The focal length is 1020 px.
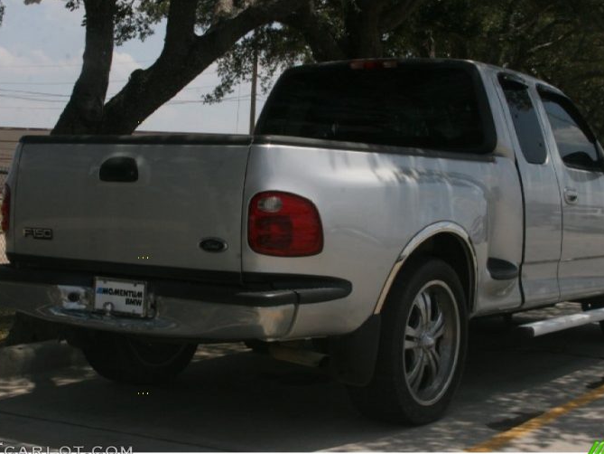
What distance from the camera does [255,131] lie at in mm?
7044

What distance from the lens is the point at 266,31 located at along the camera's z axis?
16.8m

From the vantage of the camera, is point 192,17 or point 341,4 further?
point 341,4

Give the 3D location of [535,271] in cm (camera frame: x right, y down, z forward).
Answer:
(156, 30, 674)

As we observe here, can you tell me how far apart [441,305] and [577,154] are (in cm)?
231

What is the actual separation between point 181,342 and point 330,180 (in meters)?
1.11

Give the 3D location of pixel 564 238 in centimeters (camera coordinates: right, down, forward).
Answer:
(182, 8, 704)

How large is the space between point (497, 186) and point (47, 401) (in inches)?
121

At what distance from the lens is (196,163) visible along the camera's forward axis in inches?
195

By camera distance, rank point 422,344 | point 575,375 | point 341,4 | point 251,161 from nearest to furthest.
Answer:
point 251,161 < point 422,344 < point 575,375 < point 341,4

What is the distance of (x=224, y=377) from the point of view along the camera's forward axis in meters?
7.10

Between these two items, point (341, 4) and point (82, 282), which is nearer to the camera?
point (82, 282)

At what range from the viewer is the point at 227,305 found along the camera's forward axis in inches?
189

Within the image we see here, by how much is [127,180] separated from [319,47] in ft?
25.1

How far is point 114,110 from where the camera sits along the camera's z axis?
808 cm

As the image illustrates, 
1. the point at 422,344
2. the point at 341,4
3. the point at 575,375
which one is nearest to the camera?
the point at 422,344

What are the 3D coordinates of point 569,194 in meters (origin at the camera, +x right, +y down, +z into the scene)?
(1.87, -0.22, 7.10)

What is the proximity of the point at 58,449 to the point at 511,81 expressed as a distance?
152 inches

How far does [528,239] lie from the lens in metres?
6.57

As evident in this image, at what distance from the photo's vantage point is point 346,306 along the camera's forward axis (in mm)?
5023

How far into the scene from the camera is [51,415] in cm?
592

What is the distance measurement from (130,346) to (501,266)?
239 centimetres

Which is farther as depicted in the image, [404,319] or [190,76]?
[190,76]
